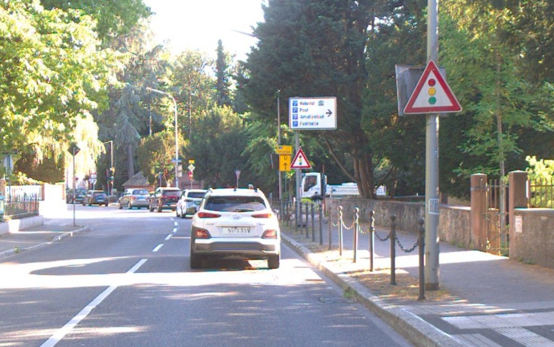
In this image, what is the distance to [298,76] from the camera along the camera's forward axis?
40.6 m

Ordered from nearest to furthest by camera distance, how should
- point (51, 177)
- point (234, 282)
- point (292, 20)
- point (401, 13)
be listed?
point (234, 282), point (292, 20), point (401, 13), point (51, 177)

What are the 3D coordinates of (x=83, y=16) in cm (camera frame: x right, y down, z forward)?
(-705, -547, 3294)

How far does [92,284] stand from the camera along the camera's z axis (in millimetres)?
14390

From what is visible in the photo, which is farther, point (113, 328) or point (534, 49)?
point (534, 49)

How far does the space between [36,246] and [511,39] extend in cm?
1531

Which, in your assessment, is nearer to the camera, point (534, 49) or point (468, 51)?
point (534, 49)

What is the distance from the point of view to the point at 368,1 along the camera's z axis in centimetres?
4133

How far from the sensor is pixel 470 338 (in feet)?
27.9

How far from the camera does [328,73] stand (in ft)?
134

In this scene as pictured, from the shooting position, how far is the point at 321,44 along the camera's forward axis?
41219 mm

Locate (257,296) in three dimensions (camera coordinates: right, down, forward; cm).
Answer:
(-28, 169, 1310)

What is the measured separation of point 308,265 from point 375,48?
19428mm

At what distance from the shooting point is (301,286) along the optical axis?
1458 cm

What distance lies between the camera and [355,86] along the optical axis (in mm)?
41890

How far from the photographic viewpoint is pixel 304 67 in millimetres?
40387

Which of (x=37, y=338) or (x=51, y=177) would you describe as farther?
(x=51, y=177)

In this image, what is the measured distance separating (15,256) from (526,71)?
1267cm

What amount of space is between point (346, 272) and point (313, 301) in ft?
11.0

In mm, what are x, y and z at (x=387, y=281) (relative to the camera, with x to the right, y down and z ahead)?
(1726, 1614, 14249)

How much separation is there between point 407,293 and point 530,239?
15.9ft

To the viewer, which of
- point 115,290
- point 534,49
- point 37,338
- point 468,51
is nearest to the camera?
point 37,338

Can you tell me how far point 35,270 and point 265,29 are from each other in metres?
25.9
